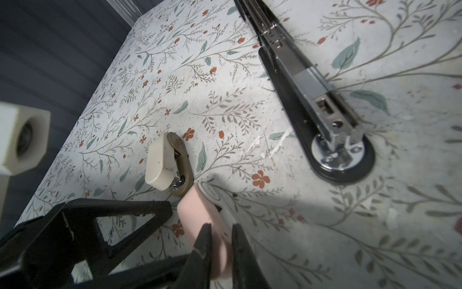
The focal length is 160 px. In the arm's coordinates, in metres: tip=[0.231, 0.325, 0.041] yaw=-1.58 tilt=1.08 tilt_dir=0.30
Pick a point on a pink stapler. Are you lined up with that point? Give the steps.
Pink stapler: pixel (200, 207)
Where the gripper would land if it went straight down: (224, 233)
Offset right in the picture ≈ -0.017 m
Offset up in the picture ≈ 0.015 m
Picture right, in the arm's axes = (cos(yaw), sin(yaw)) = (cos(-1.58), sin(-1.58)) = (-0.009, -1.000)
Picture up, in the arm's axes = (-sin(yaw), cos(yaw)) = (1.000, -0.009)
Move = offset right × picture right + offset up × picture up = -0.017 × (-0.009, -1.000) + 0.015 × (1.000, -0.009) = (0.015, 0.017) m
New position = tip + move = (0.231, 0.325) + (0.015, 0.017) = (0.246, 0.342) m
Length of the move = √(0.015² + 0.017²) = 0.023 m
Lined up (within 0.02 m)? 0.023 ≥ 0.02, so no
